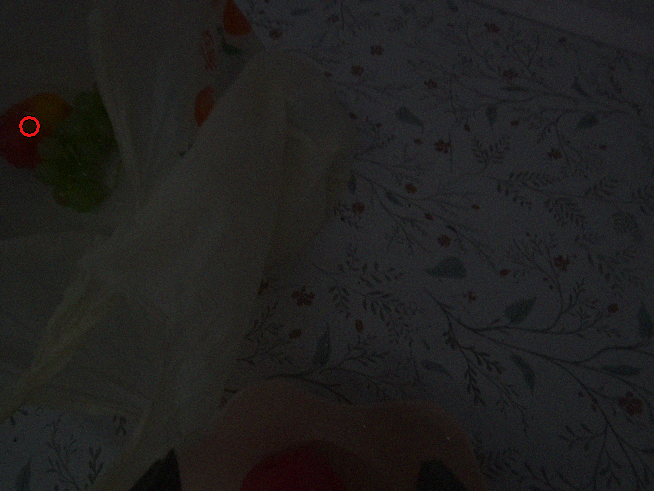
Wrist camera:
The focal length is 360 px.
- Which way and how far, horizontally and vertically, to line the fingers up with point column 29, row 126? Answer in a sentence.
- Jog 22.8 cm to the left and 5.9 cm up.
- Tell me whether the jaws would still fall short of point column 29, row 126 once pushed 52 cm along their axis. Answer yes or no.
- No
